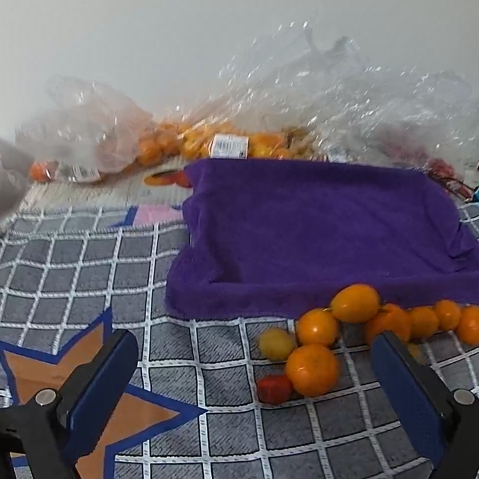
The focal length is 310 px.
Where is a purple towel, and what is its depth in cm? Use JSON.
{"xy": [309, 222], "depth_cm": 35.2}
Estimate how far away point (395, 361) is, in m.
0.090
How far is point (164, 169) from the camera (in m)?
0.422
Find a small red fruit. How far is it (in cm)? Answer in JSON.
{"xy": [274, 388], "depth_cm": 20.1}
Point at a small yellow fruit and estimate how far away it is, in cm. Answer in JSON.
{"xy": [277, 344], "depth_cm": 22.9}
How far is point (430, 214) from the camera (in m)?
0.376
